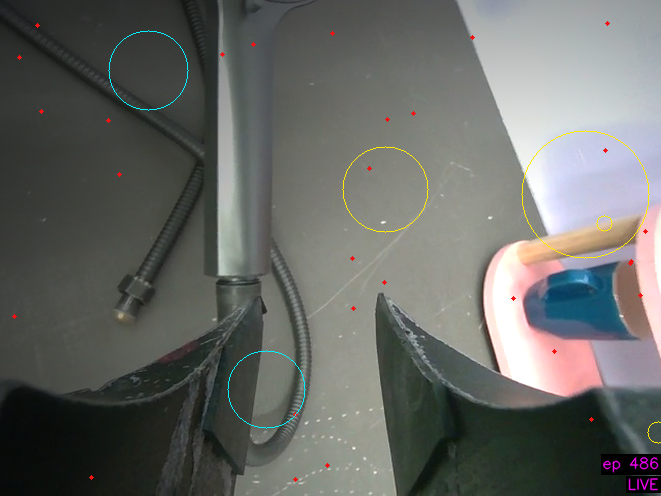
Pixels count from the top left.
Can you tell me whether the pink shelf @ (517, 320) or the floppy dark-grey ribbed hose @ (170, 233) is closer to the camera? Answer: The floppy dark-grey ribbed hose
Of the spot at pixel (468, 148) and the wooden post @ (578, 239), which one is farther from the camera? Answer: The spot at pixel (468, 148)
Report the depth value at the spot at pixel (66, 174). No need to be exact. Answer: ~299 mm
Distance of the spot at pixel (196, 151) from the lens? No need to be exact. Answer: ~347 mm
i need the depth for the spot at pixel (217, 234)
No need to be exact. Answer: ~178 mm
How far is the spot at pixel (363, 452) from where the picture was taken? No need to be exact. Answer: ~374 mm
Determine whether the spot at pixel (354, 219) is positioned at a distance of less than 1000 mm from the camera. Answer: Yes
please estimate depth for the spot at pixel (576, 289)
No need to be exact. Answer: ~415 mm
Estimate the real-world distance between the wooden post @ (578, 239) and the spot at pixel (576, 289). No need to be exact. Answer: ~66 mm
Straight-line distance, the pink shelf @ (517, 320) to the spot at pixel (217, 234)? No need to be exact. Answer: ~424 mm
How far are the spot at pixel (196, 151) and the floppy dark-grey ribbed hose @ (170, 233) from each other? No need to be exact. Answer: ~78 mm
